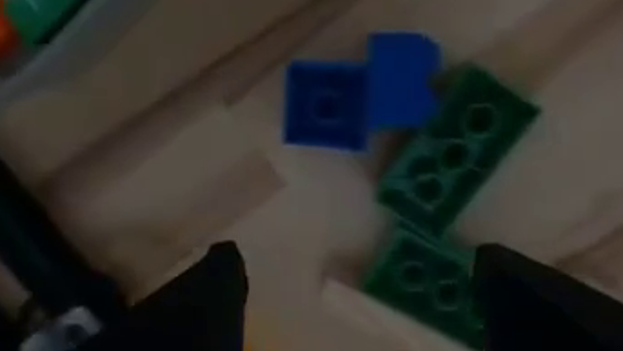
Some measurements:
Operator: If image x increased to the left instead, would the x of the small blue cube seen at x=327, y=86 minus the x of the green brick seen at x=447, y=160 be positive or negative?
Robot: Positive
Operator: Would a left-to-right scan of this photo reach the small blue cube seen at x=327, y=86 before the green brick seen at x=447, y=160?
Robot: Yes
